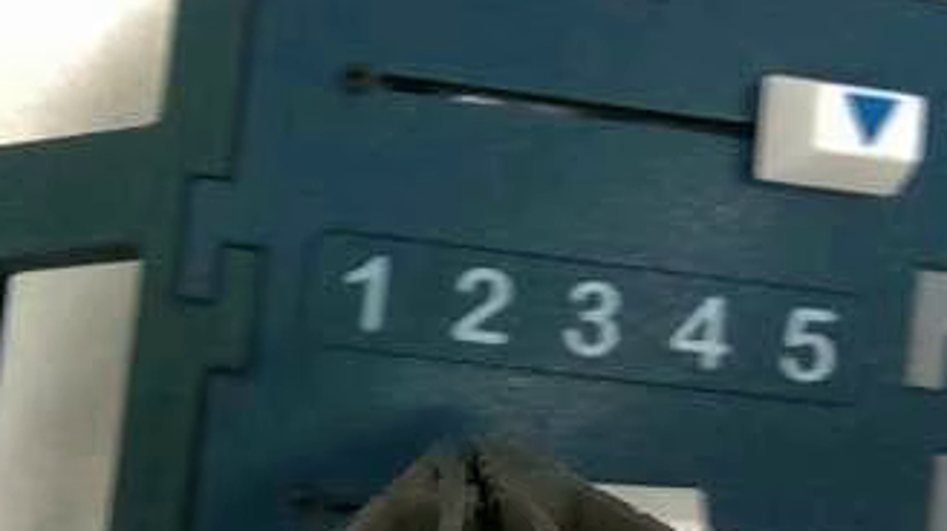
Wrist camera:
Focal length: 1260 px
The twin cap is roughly 2.0 cm across.
